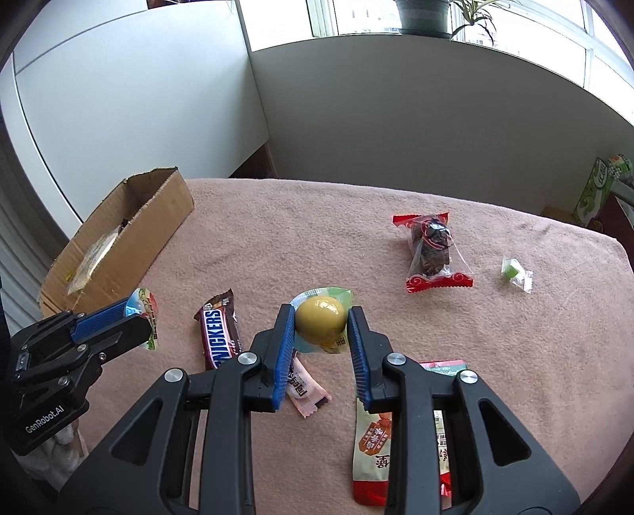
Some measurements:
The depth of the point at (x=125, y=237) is 20 cm.
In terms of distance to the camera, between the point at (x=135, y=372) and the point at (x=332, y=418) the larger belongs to the point at (x=135, y=372).
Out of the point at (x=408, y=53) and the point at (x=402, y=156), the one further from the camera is the point at (x=402, y=156).
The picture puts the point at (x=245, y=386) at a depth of 7 cm.
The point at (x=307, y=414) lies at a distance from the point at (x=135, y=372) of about 16 cm.
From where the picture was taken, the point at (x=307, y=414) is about 13 cm away.
